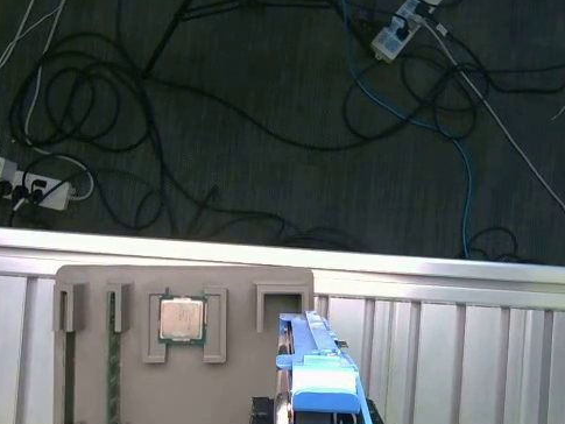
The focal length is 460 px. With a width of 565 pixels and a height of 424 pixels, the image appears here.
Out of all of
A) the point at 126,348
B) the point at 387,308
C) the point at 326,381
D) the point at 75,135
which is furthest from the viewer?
the point at 75,135

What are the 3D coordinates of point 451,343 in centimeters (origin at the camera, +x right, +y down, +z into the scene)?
(14.3, 11.0, 38.0)

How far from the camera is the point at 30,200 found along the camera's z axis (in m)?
1.176

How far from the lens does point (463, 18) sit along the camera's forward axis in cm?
128.5

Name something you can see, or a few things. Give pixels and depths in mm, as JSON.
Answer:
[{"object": "dark floor", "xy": [297, 179], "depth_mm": 1227}, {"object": "white power strip", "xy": [402, 27], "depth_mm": 1262}]

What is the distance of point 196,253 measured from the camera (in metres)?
0.375

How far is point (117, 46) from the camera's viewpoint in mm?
1238

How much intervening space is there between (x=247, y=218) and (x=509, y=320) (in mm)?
875

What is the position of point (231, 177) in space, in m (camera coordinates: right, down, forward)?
(-0.134, -0.089, 1.218)

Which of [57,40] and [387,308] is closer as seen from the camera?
[387,308]

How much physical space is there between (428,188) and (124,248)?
40.04 inches

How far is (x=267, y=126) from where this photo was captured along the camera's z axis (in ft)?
4.058

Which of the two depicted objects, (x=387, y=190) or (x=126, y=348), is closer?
(x=126, y=348)

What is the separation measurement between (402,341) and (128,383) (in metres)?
0.224

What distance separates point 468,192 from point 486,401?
0.955m

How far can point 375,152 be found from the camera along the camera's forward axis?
4.084 ft

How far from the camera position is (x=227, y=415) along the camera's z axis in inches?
13.96

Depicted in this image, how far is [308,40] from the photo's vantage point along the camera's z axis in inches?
49.70
